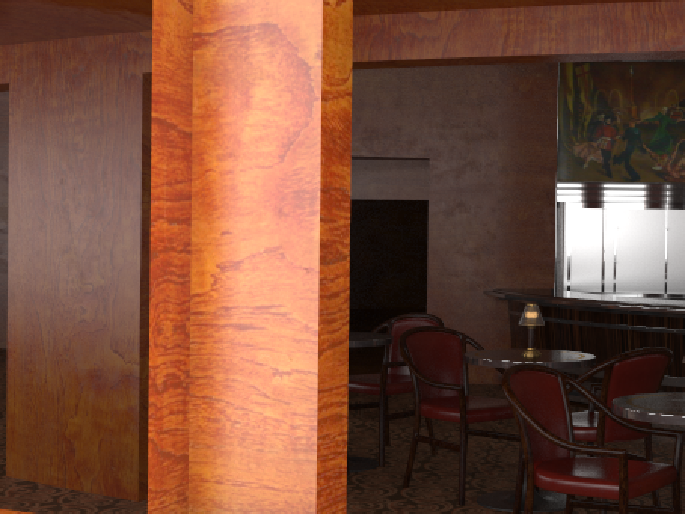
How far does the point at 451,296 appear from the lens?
14.5 meters

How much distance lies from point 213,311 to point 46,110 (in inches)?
158

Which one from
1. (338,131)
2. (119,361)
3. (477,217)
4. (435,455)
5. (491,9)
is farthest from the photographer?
(477,217)

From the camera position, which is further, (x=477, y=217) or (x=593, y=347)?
(x=477, y=217)

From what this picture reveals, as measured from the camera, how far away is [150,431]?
122 inches

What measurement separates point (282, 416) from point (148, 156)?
360 cm

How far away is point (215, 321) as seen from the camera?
126 inches

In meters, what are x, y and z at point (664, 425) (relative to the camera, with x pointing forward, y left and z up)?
(11.53, -2.82, -1.48)

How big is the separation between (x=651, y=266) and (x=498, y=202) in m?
1.85

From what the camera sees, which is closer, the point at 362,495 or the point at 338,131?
the point at 338,131

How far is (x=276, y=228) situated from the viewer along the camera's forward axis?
313 centimetres

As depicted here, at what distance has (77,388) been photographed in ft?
22.4

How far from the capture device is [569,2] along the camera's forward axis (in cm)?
527

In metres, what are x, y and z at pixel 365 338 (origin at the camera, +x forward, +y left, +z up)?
(7.34, -0.13, -0.45)

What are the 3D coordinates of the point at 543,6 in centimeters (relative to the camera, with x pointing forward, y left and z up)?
(538, -82, 102)

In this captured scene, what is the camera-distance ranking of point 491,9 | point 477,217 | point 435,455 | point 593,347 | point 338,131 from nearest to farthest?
point 338,131
point 491,9
point 435,455
point 593,347
point 477,217

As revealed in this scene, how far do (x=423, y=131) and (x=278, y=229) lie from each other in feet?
37.8

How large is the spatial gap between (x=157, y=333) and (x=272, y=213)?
380mm

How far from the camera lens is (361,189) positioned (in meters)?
15.2

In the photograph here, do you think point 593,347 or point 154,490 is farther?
point 593,347

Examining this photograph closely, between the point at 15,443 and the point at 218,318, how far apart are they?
427cm

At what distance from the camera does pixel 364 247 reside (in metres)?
27.5

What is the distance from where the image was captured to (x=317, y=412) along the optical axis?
9.56 ft
